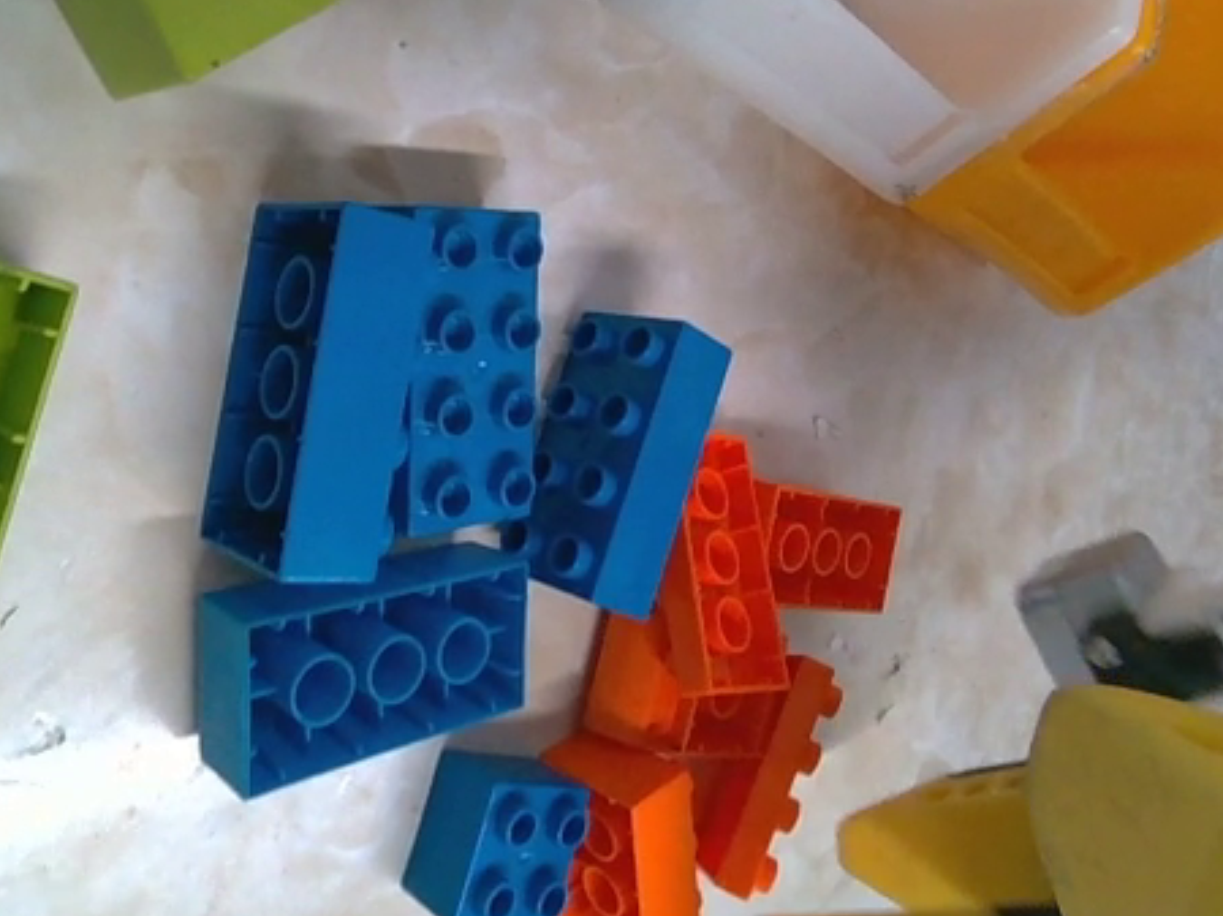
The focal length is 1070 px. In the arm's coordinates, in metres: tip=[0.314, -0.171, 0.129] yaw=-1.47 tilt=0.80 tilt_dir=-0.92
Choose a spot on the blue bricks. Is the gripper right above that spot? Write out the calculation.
Blue bricks: at (368, 390)
Where the gripper would land: (50, 503)
Error right in the image ~ 0.042 m
Error up in the image ~ 0.020 m
Image right, in the arm's axes = (cos(yaw), sin(yaw)) = (cos(-1.47), sin(-1.47)) = (0.101, -0.995)
Image up, in the arm's axes = (-sin(yaw), cos(yaw)) = (0.995, 0.101)
Move = error right * image right + error up * image up = 0.042 * (0.101, -0.995) + 0.020 * (0.995, 0.101) = (0.024, -0.040) m
New position = tip + move = (0.314, -0.171) + (0.024, -0.040) = (0.338, -0.211) m
Length of the move = sqrt(0.024**2 + (-0.040)**2) = 0.047 m
Lined up (within 0.02 m)? 0.047 >= 0.02, so no
